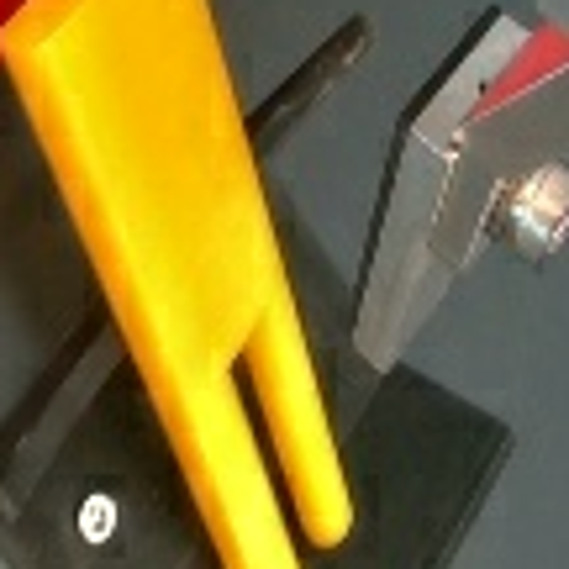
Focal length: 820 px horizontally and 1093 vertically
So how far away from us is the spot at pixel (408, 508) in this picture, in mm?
247 mm
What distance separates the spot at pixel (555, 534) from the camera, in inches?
12.1 in
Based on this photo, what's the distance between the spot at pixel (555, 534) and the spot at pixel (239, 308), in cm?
17.0 cm
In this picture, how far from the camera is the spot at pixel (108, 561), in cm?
22.2 cm
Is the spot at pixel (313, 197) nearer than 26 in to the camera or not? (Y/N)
Y
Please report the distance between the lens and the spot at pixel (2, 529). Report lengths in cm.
21.1 cm
